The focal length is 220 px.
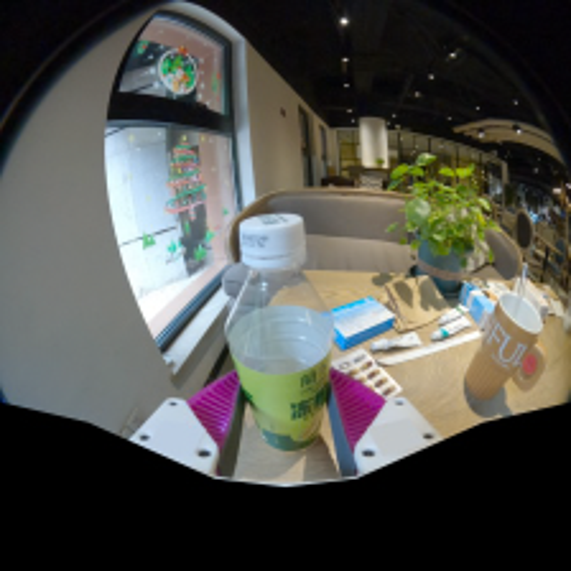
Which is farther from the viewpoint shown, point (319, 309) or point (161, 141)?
point (161, 141)

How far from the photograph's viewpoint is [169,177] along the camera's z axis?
2.835ft

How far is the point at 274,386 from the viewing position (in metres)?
0.104

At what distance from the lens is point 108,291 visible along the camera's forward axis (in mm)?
458

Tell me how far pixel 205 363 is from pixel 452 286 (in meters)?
1.043

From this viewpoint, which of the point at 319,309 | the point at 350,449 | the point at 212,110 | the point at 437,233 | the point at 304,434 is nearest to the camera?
the point at 350,449

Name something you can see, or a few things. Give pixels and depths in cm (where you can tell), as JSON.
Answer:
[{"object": "leafy green plant", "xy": [444, 205], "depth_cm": 31.1}, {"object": "large window", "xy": [169, 192]}, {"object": "wooden worktop", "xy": [434, 383], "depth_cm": 22.5}, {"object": "clear plastic bottle", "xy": [276, 345]}, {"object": "pot", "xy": [447, 258]}, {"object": "paper cup", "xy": [518, 332]}]

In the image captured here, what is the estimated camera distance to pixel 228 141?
133.6 centimetres

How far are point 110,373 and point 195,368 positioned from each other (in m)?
0.493

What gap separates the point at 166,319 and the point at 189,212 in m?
0.572

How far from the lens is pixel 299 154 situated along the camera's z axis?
2.959 meters

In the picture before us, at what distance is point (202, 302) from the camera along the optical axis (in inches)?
46.88

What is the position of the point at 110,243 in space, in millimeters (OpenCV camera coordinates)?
(-481, -112, 456)

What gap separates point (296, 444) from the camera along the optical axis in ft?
0.512

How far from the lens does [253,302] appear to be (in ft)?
0.323

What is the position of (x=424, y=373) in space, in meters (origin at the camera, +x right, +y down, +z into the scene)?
(0.189, 0.123, 0.245)

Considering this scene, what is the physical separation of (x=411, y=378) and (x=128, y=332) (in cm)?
70.7

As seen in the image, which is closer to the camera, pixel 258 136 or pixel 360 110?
pixel 258 136
